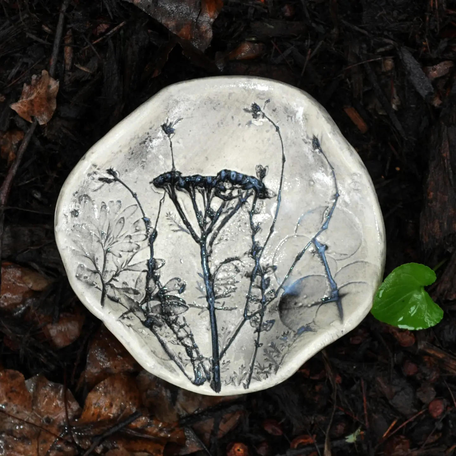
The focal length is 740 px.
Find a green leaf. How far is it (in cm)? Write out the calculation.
Pixel: (407, 298)
Opposite edges: (403, 328), (412, 262)
Size in pixels = sqrt((412 - 403)^2 + (328 - 262)^2) = 67 px
Physical size: about 2.9 cm
Depth = focal length * physical size / size in pixels = 740 * 2.9 / 67 = 32.0 cm
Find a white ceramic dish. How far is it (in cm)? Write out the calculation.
Pixel: (224, 234)
Opposite edges: (57, 213), (383, 254)
Size in pixels = sqrt((383 - 57)^2 + (254 - 213)^2) = 329 px
Physical size: about 14.2 cm
Depth = focal length * physical size / size in pixels = 740 * 14.2 / 329 = 31.9 cm
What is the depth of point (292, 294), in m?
0.323
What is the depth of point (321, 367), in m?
0.361
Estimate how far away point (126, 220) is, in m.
0.321
